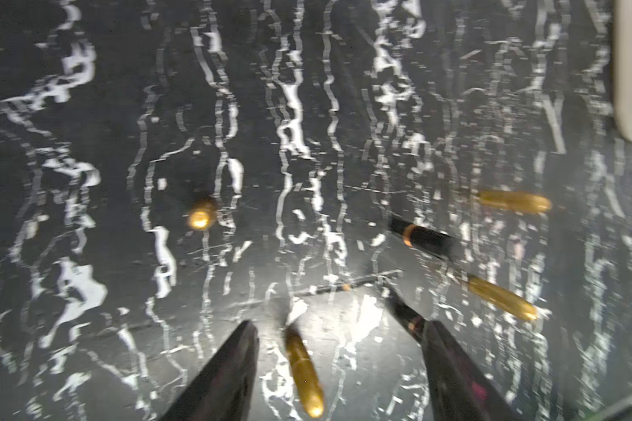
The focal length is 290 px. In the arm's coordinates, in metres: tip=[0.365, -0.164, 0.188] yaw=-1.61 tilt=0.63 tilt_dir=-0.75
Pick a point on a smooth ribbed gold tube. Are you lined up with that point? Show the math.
Smooth ribbed gold tube: at (514, 201)
Where the gripper would land, going straight down: (261, 237)
Gap right in the picture ≈ 0.240 m
Gap up in the picture ≈ 0.023 m
Picture right, in the arm's axes = (cos(yaw), sin(yaw)) = (cos(-1.61), sin(-1.61)) = (-0.039, -0.999)
Picture up, in the arm's axes = (-sin(yaw), cos(yaw)) = (0.999, -0.039)
Move = gap right * picture right + gap up * picture up = 0.240 * (-0.039, -0.999) + 0.023 * (0.999, -0.039) = (0.014, -0.241) m
Goal = tip + move = (0.365, -0.164) + (0.014, -0.241) = (0.379, -0.405) m
Distance to move = sqrt(0.014^2 + (-0.241)^2) = 0.241 m
Lined up (within 0.02 m)? 0.241 >= 0.02, so no
